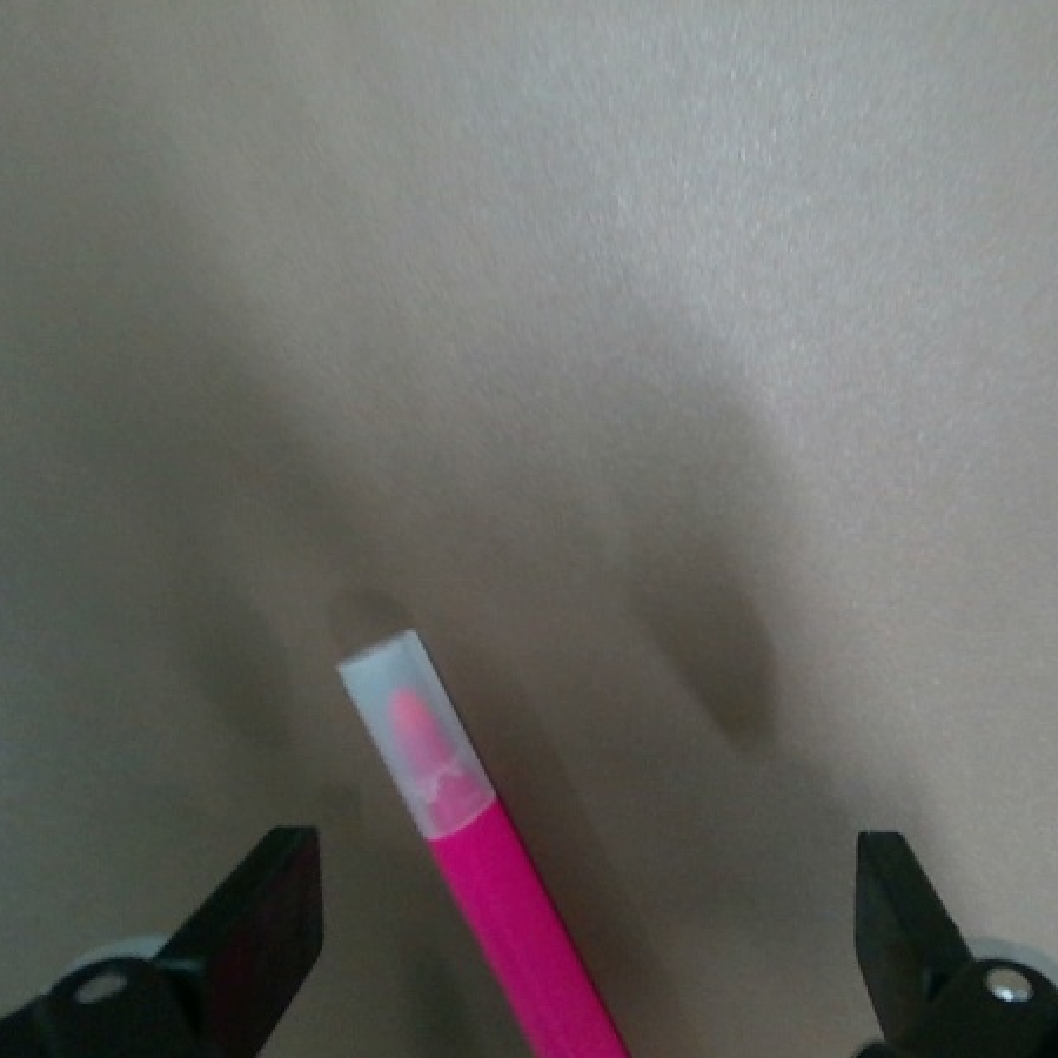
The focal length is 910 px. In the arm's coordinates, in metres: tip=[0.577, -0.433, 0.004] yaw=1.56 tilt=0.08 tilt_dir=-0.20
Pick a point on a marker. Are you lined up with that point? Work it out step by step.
Marker: at (499, 875)
Going straight down, the gripper lands at: (596, 821)
Gap right in the image ≈ -0.018 m
Gap up in the image ≈ -0.008 m
Image right, in the arm's axes = (cos(yaw), sin(yaw)) = (cos(1.56), sin(1.56)) = (0.011, 1.000)
Image up, in the arm's axes = (-sin(yaw), cos(yaw)) = (-1.000, 0.011)
Move = gap right × image right + gap up × image up = -0.018 × (0.011, 1.000) + (-0.008) × (-1.000, 0.011) = (0.008, -0.018) m
New position = tip + move = (0.577, -0.433) + (0.008, -0.018) = (0.585, -0.451) m
Distance to move = √(0.008² + (-0.018)²) = 0.01970 m
Lined up (within 0.02 m)? 0.01970 < 0.02, so yes
